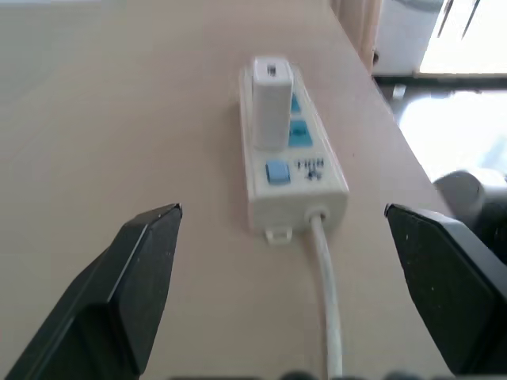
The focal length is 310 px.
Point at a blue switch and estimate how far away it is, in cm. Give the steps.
Pixel: (276, 170)
Opposite edges: (266, 173), (289, 171)
Apparent size = √((289 − 266)² + (173 − 171)²) = 23 px
Actual size ≈ 1.3 cm
Depth = focal length × actual size / apparent size = 310 × 1.3 / 23 = 17.5 cm
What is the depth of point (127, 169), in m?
0.231
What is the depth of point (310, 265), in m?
0.176
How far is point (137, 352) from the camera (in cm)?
6.7
